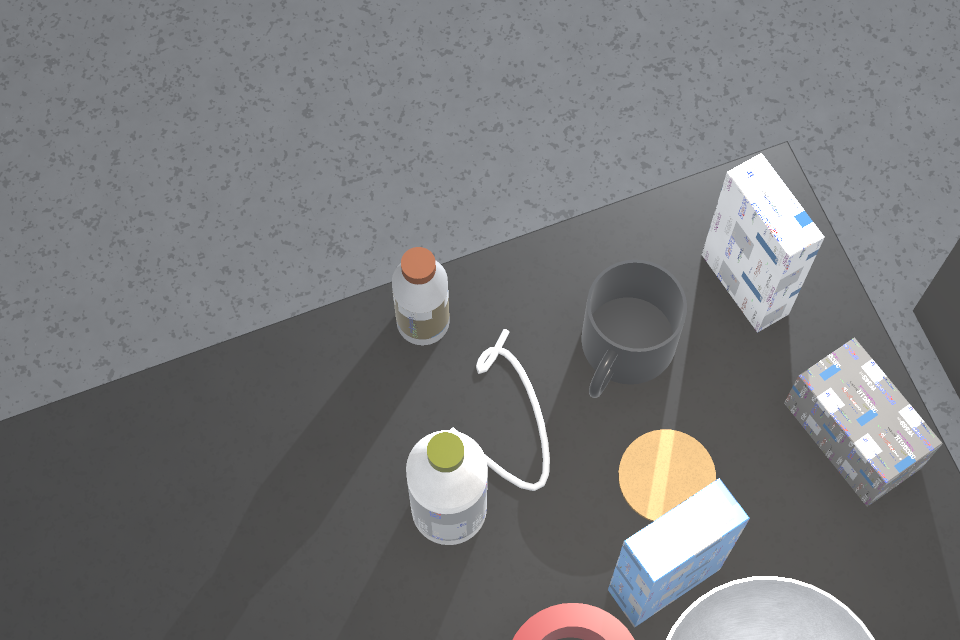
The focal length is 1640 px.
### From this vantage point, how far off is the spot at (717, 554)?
The camera's distance to the spot at (717, 554) comes out to 1.35 metres.

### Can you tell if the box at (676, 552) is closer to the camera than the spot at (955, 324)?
Yes.

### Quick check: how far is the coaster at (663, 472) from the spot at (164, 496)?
The segment joining the coaster at (663, 472) and the spot at (164, 496) has a length of 0.45 metres.

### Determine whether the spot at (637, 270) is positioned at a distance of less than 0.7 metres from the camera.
No.

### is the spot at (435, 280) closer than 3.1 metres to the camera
Yes.

